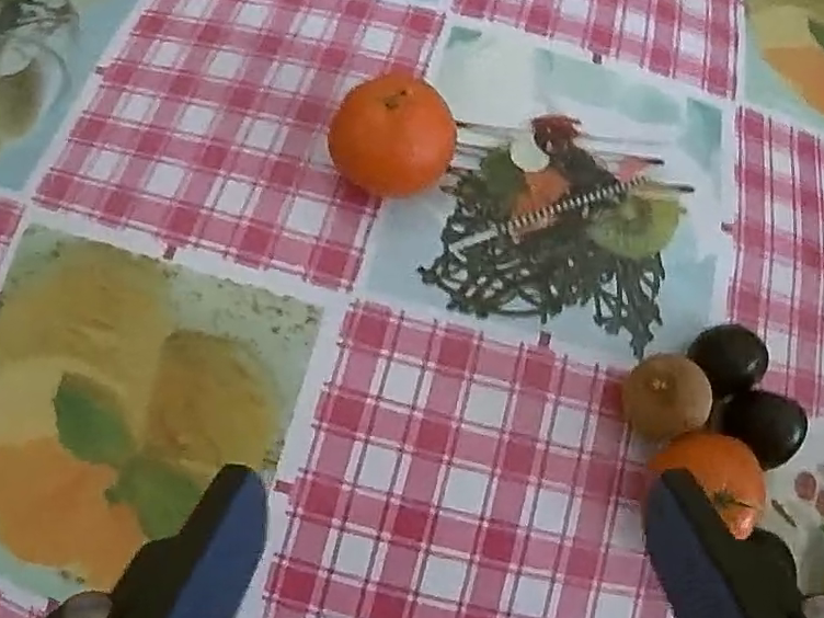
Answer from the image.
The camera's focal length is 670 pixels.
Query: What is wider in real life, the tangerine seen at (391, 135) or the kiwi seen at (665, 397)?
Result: tangerine
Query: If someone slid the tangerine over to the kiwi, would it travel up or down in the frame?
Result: down
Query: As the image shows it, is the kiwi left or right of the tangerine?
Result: right
